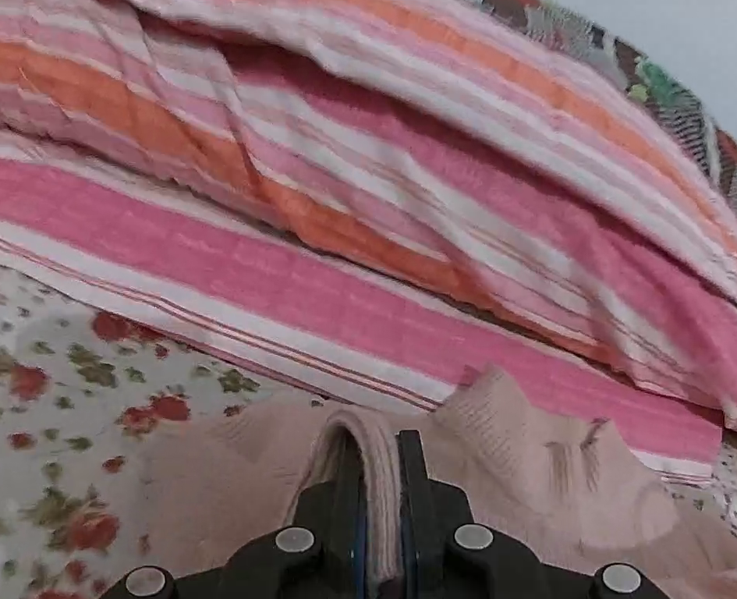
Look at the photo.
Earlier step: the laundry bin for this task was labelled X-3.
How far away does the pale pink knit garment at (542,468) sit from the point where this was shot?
26.2 centimeters
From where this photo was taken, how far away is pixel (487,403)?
27.8 centimeters
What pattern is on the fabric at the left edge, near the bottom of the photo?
It has red flowers and green leaves on a whitish background.
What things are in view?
Knit garment, striped fabric, floral sheet, dark patterned fabric, wall, gripper jaws
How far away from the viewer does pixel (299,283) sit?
30.5 centimeters
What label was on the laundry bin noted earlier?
The laundry bin was labelled X-3.
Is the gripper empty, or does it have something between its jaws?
It has a fold of pale pink knit fabric between its jaws.
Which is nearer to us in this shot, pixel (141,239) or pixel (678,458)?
pixel (141,239)
